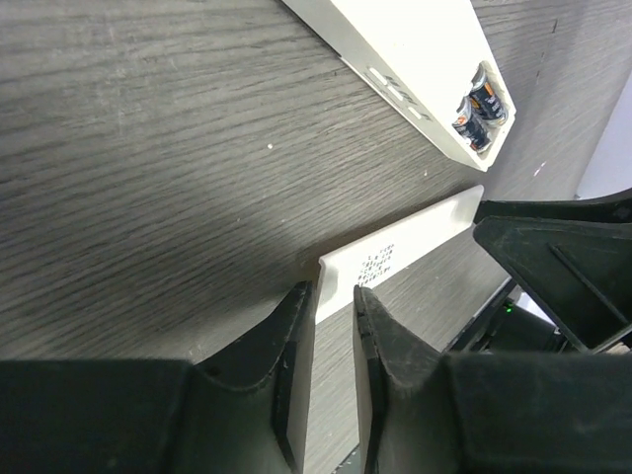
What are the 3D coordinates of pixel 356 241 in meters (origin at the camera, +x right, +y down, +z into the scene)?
(0.016, 0.002, 0.162)

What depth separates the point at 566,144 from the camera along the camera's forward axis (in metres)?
0.400

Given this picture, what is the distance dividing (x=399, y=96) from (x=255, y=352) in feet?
0.273

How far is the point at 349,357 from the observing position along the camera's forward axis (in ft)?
0.719

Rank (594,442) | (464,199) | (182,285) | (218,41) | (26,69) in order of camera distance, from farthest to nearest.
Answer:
(464,199)
(182,285)
(218,41)
(26,69)
(594,442)

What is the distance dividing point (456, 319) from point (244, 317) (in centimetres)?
27.9

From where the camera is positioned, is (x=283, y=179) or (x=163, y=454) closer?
(x=163, y=454)

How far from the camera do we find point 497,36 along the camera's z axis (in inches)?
7.23

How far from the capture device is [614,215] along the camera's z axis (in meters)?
0.236

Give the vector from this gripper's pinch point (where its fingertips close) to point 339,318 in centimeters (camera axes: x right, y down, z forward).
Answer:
(0.5, 1.7, 3.9)

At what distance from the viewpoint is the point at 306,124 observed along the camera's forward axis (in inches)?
4.69

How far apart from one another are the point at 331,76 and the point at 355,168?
37 mm

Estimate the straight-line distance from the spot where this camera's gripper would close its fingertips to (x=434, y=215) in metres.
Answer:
0.083

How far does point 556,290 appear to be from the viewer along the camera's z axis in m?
0.205

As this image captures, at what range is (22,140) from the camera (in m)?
0.071

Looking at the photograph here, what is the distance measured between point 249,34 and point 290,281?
8.1 cm

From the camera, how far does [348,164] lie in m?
0.142

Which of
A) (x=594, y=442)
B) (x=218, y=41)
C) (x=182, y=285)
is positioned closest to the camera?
(x=594, y=442)

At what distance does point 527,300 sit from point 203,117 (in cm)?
46.2

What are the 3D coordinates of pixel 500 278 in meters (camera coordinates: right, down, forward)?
(0.194, 0.044, 0.438)

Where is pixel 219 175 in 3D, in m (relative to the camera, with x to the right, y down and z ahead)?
(-0.023, -0.015, 0.104)

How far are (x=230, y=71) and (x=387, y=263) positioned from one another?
11.6cm

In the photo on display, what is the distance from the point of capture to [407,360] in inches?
3.07

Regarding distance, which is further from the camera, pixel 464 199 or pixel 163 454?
pixel 464 199

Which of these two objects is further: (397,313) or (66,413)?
(397,313)

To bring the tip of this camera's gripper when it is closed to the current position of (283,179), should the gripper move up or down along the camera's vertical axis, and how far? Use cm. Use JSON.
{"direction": "up", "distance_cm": 3.5}

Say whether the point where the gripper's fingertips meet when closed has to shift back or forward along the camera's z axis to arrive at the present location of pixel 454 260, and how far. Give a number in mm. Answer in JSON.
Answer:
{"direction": "forward", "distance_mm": 135}
